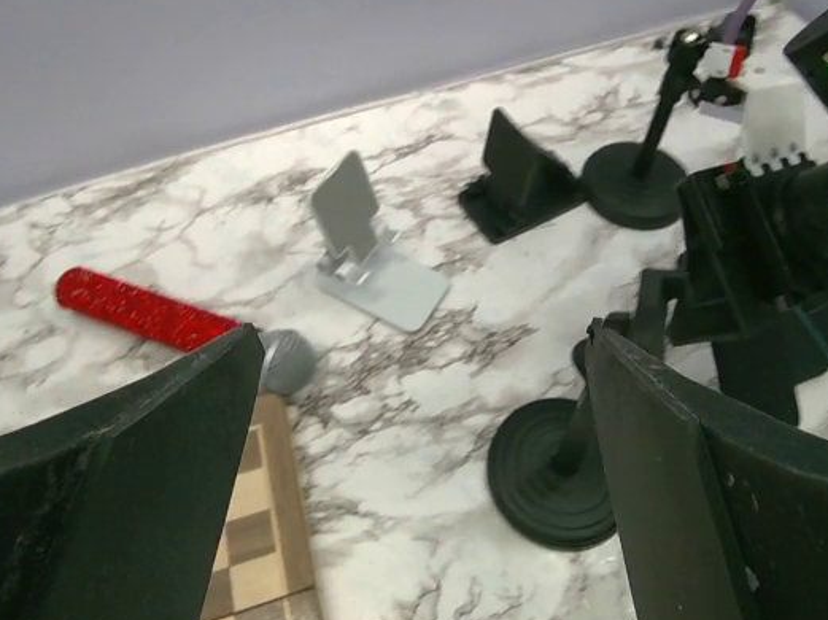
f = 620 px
If the hand keeps moving straight where it points, how far until the fingertips are level with the wooden chessboard at column 263, row 596? Measure in m. Use a full sentence.
Depth-wise, along the approach, the wooden chessboard at column 263, row 596 lies in front of the fingers by 0.010 meters.
Tell me how far the end effector's fingertips are from the stand at column 528, row 188. Measure in m. Use a full sentence.
Measured at the fingertips, my distance to the stand at column 528, row 188 is 0.441 meters.
Camera view: the wooden chessboard at column 263, row 596 left or right of the gripper? Use a full sentence.
To reach the wooden chessboard at column 263, row 596, the hand has to go left.
